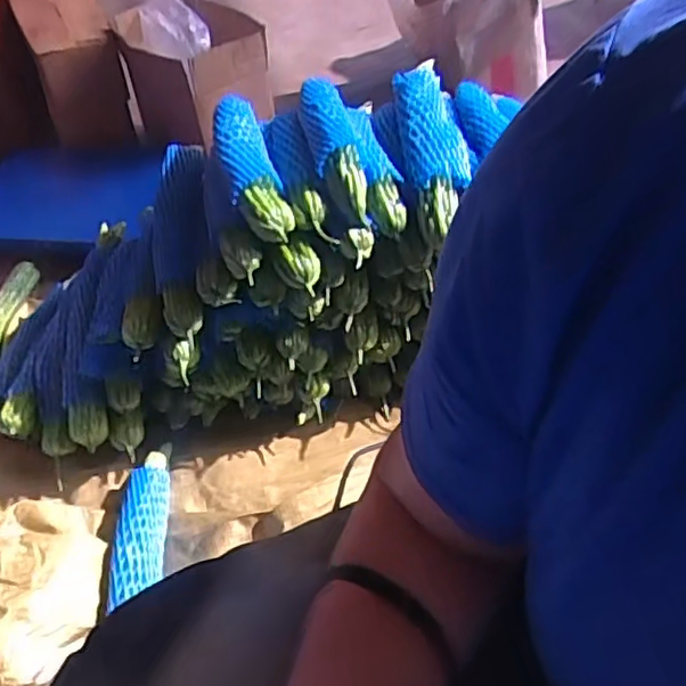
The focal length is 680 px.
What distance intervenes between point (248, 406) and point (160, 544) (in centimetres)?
21.7

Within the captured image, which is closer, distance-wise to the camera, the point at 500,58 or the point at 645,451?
the point at 645,451

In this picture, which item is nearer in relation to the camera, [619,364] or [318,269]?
[619,364]

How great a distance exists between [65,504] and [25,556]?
0.11 meters

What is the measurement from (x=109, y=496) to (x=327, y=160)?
0.52m

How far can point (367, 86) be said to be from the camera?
1486 millimetres

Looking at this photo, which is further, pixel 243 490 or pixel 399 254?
pixel 243 490

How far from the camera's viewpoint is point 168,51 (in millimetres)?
1247

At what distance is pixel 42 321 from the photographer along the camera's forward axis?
1051 mm

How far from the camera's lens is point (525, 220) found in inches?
9.62

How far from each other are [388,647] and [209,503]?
1.731 feet

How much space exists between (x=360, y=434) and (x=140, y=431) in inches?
11.78

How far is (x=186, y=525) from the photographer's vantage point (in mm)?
861

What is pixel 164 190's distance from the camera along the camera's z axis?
93.4cm

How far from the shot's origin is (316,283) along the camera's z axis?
31.06 inches

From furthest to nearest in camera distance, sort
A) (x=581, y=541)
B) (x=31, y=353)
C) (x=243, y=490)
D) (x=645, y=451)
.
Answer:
(x=31, y=353) > (x=243, y=490) > (x=581, y=541) > (x=645, y=451)

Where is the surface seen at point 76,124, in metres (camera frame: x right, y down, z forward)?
(-0.529, -0.434, 1.357)

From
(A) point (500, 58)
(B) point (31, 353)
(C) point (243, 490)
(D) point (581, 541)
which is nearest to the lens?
(D) point (581, 541)

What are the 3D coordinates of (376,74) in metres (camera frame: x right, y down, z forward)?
(0.075, -0.598, 1.521)

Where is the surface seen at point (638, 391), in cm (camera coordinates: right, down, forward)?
(10.4, 1.7, 24.1)

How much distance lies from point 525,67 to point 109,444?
1103 millimetres

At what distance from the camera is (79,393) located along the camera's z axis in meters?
0.86

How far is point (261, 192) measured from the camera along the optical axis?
0.75m
